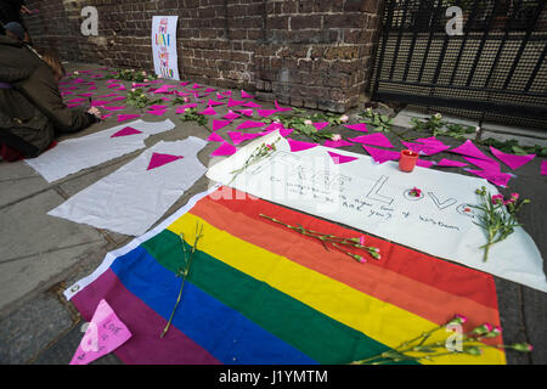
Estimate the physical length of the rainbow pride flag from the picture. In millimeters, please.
1380 millimetres
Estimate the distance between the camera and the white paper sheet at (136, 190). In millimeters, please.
1537 millimetres
